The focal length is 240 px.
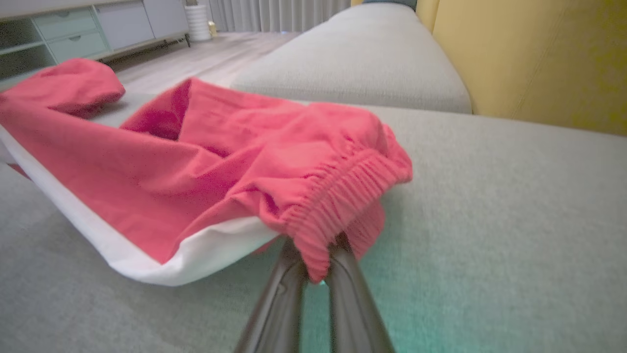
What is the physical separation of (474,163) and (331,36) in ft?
2.478

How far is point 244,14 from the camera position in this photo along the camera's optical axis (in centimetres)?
329.7

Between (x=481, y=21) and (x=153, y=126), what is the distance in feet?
2.363

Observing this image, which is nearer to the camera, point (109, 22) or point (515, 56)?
point (515, 56)

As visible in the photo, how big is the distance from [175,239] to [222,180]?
41mm

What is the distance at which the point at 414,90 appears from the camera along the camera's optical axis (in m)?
0.475

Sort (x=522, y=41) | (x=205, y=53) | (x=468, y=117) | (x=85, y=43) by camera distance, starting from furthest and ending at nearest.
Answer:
1. (x=205, y=53)
2. (x=85, y=43)
3. (x=522, y=41)
4. (x=468, y=117)

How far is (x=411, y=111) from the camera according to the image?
0.302 metres

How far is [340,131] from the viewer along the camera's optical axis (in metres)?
0.112

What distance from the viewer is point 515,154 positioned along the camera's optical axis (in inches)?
8.52

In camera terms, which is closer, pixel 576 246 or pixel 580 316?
pixel 580 316

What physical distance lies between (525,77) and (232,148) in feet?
1.588

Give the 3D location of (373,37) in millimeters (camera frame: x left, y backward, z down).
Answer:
(-184, -737, -491)

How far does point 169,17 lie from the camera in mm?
2339

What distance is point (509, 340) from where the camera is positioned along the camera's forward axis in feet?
0.348

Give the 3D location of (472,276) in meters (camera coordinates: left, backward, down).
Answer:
(-0.086, -0.128, 0.043)

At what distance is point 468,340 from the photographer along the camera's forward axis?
107 millimetres

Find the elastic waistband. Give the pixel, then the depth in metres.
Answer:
(338, 195), 0.085 metres
